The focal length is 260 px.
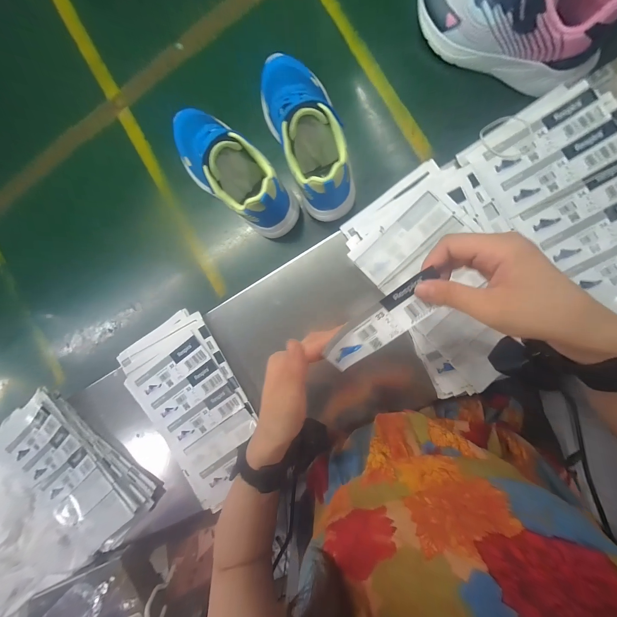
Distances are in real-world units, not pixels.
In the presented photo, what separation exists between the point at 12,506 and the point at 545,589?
0.711 metres

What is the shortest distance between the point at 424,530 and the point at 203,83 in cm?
65.1

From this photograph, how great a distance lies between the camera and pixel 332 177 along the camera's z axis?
30.3cm

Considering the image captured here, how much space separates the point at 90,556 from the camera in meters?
0.436

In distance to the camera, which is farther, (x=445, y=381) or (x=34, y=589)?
(x=34, y=589)

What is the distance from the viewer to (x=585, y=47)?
0.286 metres

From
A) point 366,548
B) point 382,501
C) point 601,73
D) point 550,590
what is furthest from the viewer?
point 601,73

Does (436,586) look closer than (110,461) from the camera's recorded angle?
Yes

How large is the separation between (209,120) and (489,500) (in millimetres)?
540

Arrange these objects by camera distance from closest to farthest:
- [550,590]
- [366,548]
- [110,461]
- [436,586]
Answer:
[550,590] < [436,586] < [366,548] < [110,461]

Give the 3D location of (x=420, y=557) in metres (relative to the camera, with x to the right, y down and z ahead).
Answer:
(0.079, 0.175, 0.184)

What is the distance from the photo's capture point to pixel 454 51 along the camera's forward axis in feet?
1.135

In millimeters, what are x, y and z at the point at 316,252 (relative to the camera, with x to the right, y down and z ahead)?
(11, -80, 374)

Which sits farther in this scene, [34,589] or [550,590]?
[34,589]

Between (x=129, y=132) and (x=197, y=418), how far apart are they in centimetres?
47.0

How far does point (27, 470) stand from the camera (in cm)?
43.6

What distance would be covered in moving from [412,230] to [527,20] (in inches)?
9.65

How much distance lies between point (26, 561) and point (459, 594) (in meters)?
0.675

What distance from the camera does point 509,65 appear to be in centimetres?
32.9

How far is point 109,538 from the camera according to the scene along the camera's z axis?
0.435 meters

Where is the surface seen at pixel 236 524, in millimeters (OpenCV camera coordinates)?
(-84, 252, 305)

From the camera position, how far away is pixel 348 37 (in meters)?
0.375

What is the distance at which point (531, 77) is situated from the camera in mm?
326
